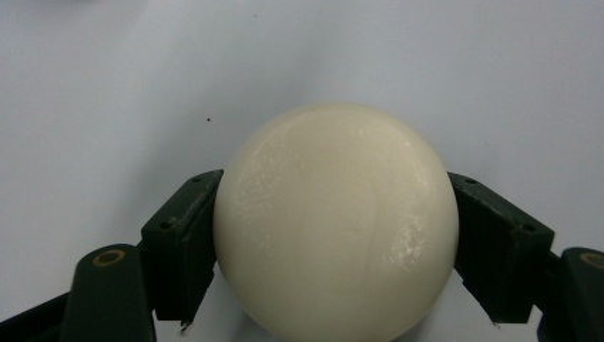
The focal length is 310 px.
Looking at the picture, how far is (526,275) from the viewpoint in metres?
0.07

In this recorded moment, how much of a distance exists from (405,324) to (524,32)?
4.67 inches

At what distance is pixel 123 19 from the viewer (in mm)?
128

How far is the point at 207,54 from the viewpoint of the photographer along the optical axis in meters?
0.12

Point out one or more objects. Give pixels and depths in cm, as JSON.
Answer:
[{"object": "soap ball", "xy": [335, 221], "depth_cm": 6.9}]

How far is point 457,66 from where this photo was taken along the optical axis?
0.385 feet

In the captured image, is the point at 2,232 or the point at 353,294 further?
the point at 2,232

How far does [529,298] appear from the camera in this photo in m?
0.07

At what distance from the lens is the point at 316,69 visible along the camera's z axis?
120mm

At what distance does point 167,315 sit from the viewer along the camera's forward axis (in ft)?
0.23

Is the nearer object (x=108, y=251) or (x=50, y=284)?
(x=108, y=251)

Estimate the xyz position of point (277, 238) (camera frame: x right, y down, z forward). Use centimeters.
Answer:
(-0.6, 1.5, 7.0)

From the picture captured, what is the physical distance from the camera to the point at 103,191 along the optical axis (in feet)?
0.39

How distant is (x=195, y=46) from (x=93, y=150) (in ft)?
0.19

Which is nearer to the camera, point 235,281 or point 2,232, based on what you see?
point 235,281

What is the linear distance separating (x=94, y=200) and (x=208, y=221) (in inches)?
2.76

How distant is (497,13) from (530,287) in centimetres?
10.5

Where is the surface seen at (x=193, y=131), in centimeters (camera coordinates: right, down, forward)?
(-4.2, -1.5, 12.0)
